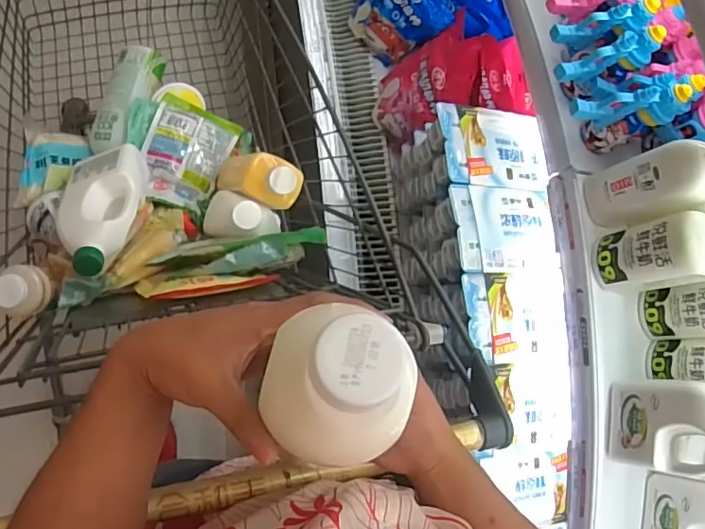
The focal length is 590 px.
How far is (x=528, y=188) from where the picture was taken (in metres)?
0.871

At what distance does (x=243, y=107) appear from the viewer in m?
1.029

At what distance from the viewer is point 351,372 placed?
0.754ft

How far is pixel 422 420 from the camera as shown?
40.1cm

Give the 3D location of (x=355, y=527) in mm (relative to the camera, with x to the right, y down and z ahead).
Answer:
(6, 160, 335)

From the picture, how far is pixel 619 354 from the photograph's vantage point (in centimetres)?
75.5

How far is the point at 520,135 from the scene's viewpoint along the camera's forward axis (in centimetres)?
91.0

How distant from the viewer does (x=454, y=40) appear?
950 millimetres

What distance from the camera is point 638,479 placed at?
2.413 ft

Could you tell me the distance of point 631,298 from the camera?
77.5 centimetres
